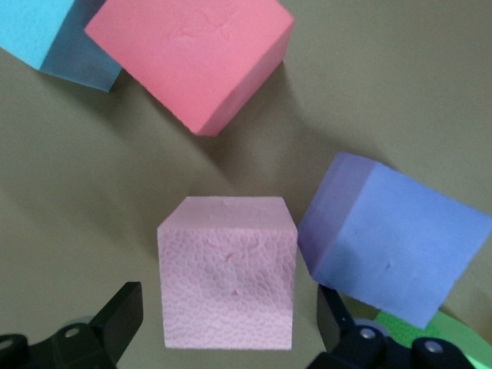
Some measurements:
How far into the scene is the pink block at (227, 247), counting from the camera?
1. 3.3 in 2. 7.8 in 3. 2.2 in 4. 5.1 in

4

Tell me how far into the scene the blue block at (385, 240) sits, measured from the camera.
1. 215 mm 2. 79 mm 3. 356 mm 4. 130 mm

4

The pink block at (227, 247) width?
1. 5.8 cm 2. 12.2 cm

1

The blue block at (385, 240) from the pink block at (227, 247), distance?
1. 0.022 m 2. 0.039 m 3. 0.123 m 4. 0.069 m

4

